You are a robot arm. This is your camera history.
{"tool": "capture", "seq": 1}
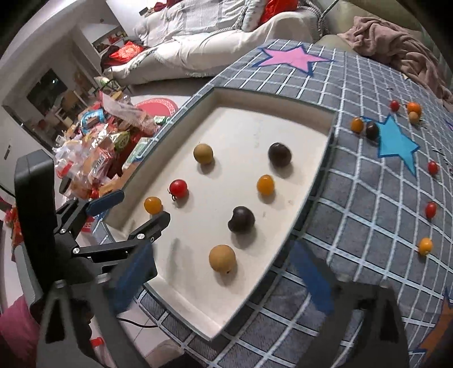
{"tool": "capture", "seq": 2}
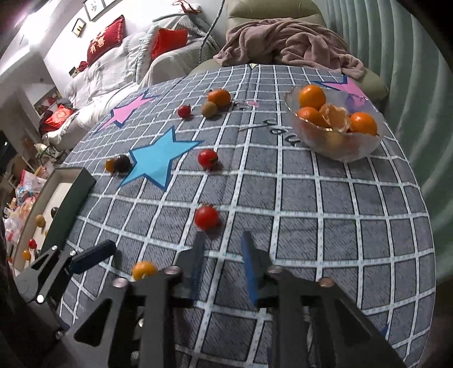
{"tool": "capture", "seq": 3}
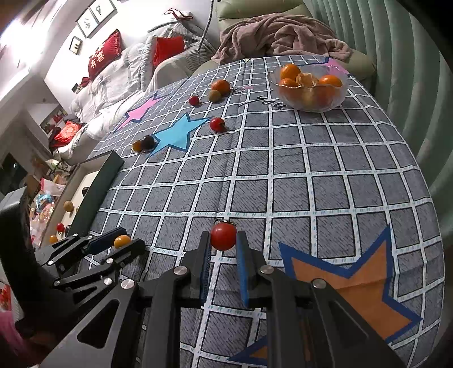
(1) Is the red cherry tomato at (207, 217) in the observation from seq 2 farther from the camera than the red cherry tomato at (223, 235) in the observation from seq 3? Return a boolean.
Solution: true
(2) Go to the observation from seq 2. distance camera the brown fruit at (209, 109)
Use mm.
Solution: 247
